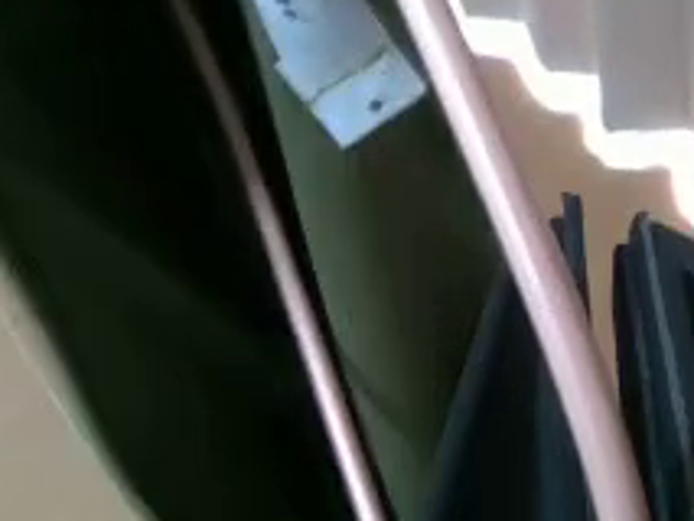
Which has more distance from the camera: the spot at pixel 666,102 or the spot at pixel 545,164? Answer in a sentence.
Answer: Between the spot at pixel 545,164 and the spot at pixel 666,102, the greater distance from the camera belongs to the spot at pixel 545,164.
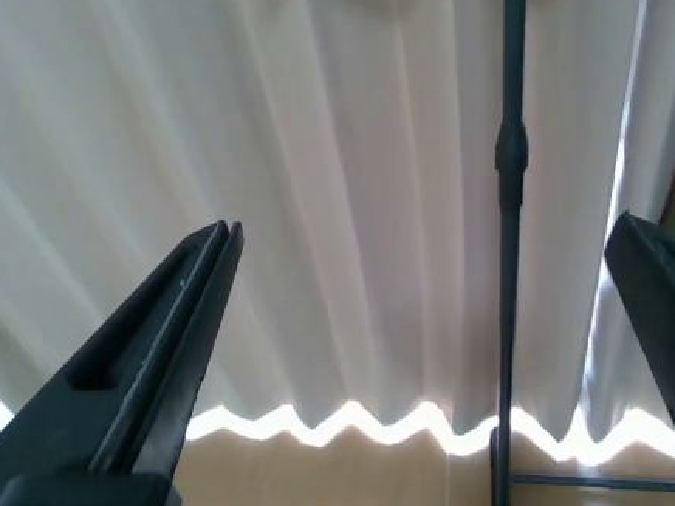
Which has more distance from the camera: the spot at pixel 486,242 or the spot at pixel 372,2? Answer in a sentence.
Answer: Between the spot at pixel 372,2 and the spot at pixel 486,242, the greater distance from the camera belongs to the spot at pixel 486,242.
